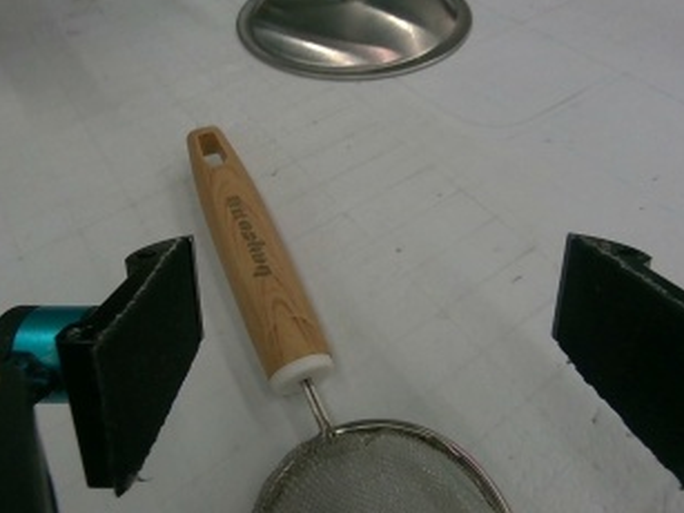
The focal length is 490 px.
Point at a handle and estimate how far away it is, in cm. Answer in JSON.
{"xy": [277, 308], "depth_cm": 15.3}
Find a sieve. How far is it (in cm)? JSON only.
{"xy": [375, 465], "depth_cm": 13.9}
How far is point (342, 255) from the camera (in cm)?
19.0
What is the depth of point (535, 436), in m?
0.144
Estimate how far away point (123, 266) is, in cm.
19.1
